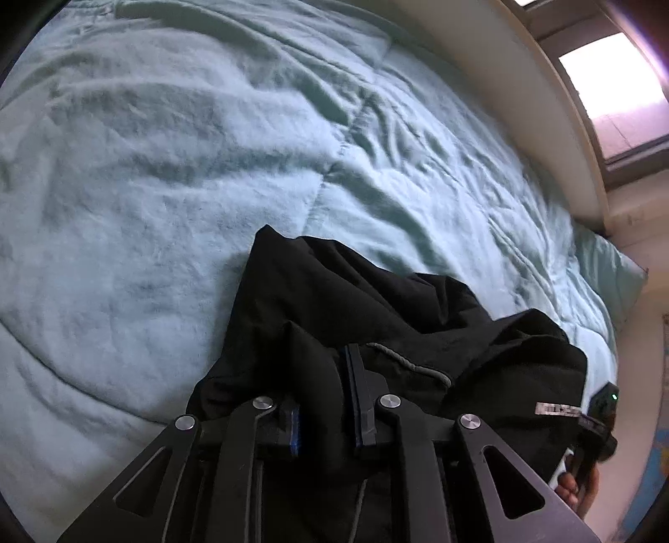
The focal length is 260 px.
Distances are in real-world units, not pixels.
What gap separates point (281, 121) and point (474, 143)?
1.070 ft

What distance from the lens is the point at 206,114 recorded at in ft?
0.379

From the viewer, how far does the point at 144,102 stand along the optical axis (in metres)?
0.094

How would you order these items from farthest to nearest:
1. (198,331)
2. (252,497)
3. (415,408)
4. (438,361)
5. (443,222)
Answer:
(443,222) → (438,361) → (198,331) → (415,408) → (252,497)

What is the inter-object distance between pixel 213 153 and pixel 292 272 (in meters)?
0.080

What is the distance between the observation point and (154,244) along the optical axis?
0.328 feet

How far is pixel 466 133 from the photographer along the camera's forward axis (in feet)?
0.996

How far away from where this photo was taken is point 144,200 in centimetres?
9.8

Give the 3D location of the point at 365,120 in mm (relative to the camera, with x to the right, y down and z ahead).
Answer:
(29, -137, 186)

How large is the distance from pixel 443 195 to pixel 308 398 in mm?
228

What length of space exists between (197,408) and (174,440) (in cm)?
4.2

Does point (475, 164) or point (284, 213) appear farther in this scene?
point (475, 164)

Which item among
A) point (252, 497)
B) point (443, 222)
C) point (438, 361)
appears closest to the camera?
point (252, 497)

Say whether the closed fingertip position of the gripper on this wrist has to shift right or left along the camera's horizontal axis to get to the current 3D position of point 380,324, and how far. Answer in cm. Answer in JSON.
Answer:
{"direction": "right", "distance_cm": 2.8}

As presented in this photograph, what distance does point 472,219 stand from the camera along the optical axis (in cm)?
25.9

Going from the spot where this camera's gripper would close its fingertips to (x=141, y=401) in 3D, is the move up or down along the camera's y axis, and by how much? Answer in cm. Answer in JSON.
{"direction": "down", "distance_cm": 2.0}

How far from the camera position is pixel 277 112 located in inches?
5.57

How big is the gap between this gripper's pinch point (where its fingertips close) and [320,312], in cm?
2.1

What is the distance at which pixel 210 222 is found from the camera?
0.382ft

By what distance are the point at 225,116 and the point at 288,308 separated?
0.120 m

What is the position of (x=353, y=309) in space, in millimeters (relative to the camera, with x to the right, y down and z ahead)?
(12, 14, 140)

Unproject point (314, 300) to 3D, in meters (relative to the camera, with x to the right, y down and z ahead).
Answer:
(-0.008, 0.009, 0.136)

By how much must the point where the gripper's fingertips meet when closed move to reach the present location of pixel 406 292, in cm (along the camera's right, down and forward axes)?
(5.2, -2.9, 4.2)

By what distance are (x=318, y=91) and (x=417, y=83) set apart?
0.201 m

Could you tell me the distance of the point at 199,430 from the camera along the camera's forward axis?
0.217ft

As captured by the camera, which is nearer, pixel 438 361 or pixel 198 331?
pixel 198 331
